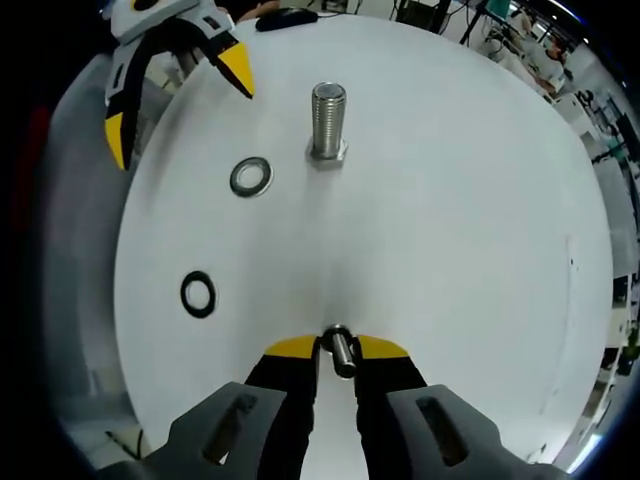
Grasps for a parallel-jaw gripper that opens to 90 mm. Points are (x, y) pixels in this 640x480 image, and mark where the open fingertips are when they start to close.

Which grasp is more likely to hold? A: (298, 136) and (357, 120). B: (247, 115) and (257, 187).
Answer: A

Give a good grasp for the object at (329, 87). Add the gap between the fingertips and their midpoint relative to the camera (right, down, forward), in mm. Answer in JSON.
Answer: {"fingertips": [[283, 138], [367, 115]], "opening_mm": 59, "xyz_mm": [0, -77, 120]}

